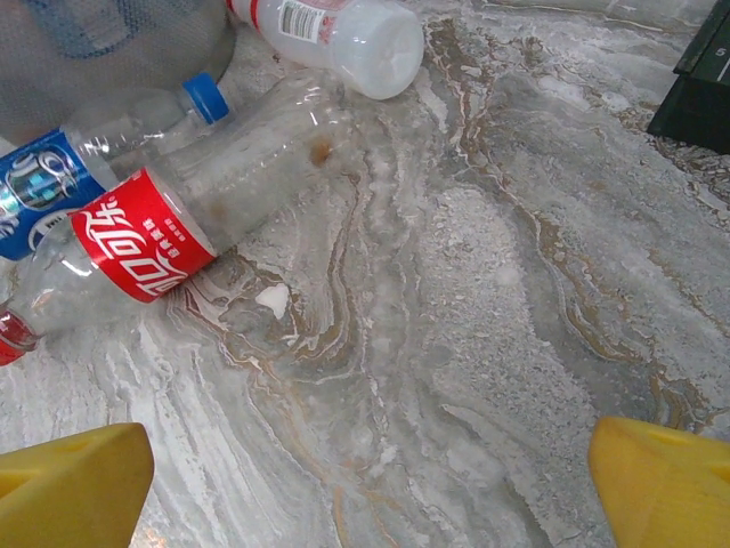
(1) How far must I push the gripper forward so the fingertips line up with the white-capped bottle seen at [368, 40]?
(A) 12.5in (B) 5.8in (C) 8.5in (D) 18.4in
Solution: C
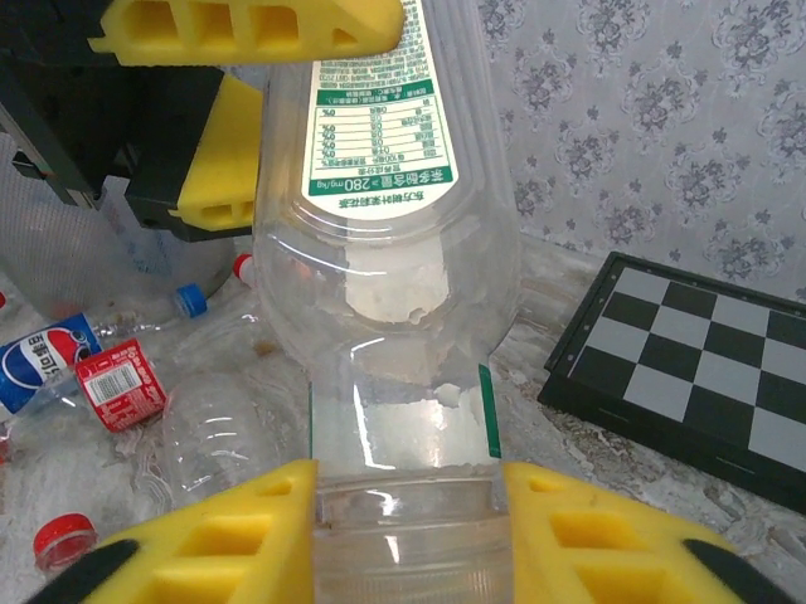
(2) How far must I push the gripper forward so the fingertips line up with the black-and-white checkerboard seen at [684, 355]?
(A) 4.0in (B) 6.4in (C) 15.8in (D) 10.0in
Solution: D
